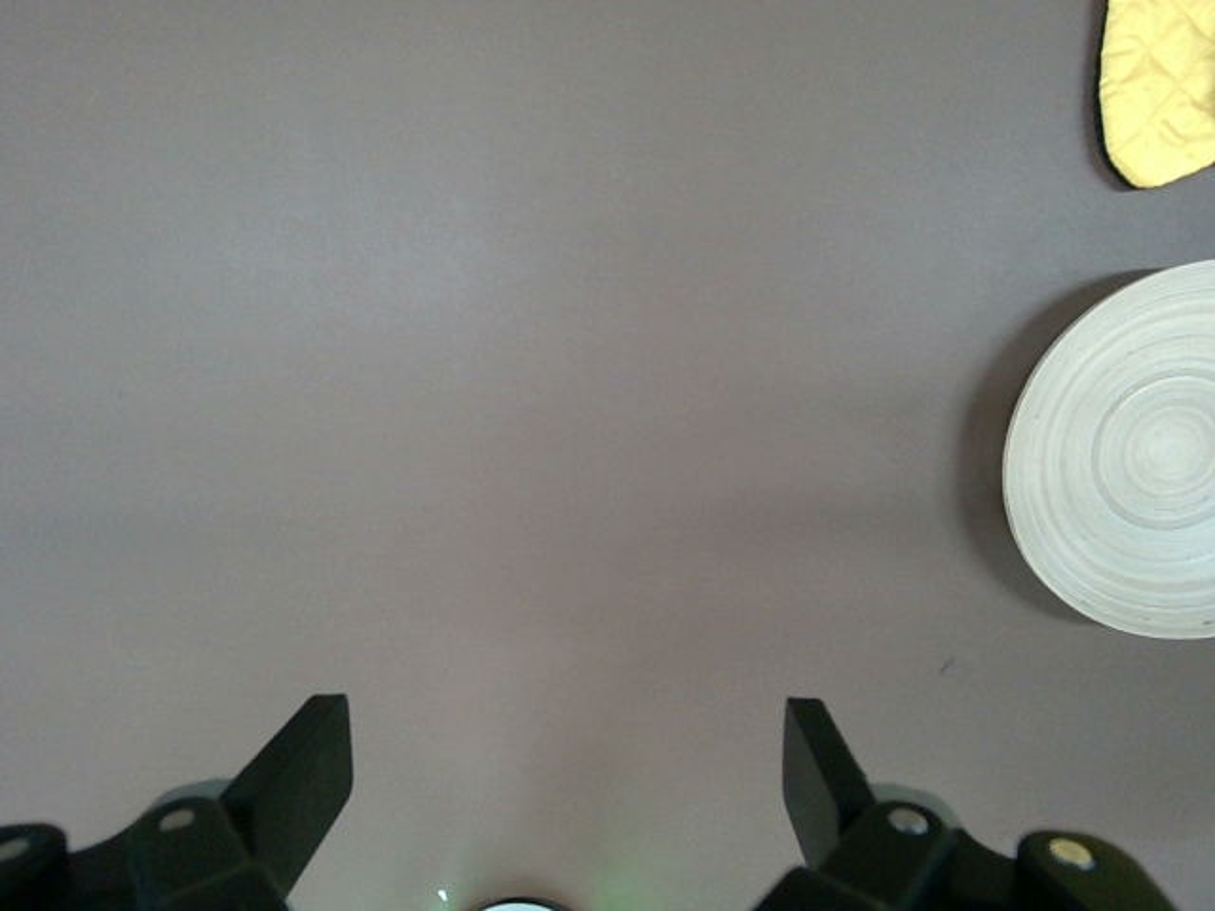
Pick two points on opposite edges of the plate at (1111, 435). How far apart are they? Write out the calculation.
Real span ≈ 26.8 cm
Edges: (1108, 297), (1108, 625)
Apparent span = 625 - 297 = 328 px
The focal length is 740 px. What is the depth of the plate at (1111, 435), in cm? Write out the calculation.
Depth = focal length · real span / apparent span = 740 · 26.8 / 328 = 60.5 cm
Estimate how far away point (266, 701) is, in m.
0.671
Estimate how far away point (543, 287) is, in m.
0.593
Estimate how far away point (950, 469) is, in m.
0.617
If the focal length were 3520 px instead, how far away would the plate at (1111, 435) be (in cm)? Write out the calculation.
Depth = focal length · real span / apparent span = 3520 · 26.8 / 328 = 287.6 cm
